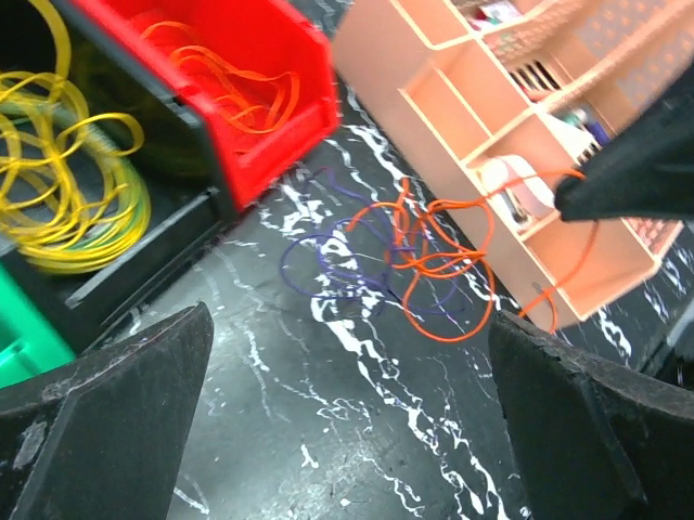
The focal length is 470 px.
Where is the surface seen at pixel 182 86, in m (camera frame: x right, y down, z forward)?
(-0.088, -0.093, 0.252)

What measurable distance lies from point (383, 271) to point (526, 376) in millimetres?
247

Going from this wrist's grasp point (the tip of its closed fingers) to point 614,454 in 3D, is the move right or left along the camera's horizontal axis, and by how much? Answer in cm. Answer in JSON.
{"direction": "right", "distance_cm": 4.5}

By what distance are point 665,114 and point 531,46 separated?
1.505 ft

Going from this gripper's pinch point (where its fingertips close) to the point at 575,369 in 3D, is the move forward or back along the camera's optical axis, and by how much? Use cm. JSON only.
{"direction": "back", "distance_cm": 5.5}

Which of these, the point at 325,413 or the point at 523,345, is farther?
the point at 325,413

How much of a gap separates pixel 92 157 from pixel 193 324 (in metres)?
0.211

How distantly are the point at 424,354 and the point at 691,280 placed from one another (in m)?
0.422

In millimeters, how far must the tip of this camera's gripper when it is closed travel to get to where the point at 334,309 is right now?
182

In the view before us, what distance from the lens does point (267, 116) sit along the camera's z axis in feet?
1.196

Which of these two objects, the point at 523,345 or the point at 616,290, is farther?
the point at 616,290

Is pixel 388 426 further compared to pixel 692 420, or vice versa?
pixel 388 426

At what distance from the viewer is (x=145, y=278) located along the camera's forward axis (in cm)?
25.0

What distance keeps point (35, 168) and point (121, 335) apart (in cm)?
11.1

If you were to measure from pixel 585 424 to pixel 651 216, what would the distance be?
5.44 inches

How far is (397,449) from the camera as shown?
308mm

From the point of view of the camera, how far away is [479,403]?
1.155 feet

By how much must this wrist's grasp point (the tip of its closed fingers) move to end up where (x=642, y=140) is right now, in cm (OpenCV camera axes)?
(11.0, -6.4, 2.2)

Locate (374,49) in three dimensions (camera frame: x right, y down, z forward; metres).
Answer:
(0.023, -0.177, 0.393)

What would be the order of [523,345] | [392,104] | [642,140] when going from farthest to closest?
1. [392,104]
2. [642,140]
3. [523,345]

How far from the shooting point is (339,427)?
0.976 ft

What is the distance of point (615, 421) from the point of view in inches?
3.04

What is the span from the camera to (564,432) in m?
0.096

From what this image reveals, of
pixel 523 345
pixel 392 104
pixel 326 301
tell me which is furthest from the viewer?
pixel 392 104

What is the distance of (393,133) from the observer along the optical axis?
16.59 inches

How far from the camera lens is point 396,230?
0.386 meters

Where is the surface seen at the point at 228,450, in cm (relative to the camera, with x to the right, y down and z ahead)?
(-6.7, 10.8, 26.4)
